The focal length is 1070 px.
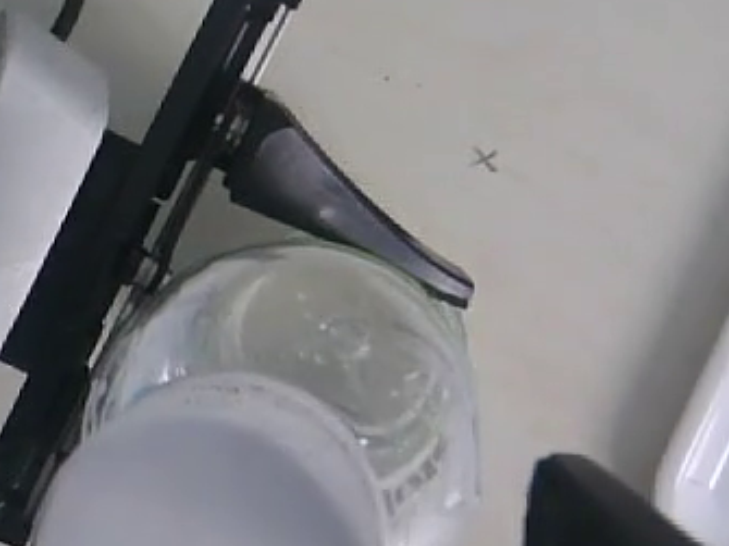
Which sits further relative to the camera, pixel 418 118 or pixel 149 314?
pixel 418 118

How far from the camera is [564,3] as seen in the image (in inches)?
13.25

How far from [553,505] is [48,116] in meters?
0.113

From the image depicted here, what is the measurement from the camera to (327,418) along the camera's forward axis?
0.407 feet

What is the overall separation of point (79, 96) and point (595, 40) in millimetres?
198

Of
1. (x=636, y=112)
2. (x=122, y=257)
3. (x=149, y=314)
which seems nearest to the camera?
(x=149, y=314)

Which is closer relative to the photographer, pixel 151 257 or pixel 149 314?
pixel 149 314

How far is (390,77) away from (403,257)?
9.7 centimetres

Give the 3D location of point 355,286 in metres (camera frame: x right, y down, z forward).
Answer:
(-0.002, 0.002, 0.184)

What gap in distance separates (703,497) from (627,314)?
0.190 ft

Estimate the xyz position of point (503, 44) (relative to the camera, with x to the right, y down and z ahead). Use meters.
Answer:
(0.043, -0.071, 0.338)

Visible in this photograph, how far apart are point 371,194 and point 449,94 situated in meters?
0.040

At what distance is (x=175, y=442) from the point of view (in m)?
0.115

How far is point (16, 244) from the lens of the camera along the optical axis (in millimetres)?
185

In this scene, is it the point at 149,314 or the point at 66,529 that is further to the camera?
the point at 149,314

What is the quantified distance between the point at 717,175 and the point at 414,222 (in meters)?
0.091

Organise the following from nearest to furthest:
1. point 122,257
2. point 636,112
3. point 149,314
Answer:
point 149,314 < point 122,257 < point 636,112

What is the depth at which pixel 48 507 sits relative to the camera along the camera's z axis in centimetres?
11.6

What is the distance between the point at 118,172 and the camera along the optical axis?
0.244 m

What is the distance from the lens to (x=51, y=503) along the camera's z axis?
0.116 meters

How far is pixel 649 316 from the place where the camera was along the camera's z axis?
34.0cm

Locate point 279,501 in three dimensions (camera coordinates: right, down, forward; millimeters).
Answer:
(-9, 24, 114)

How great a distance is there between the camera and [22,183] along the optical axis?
182mm
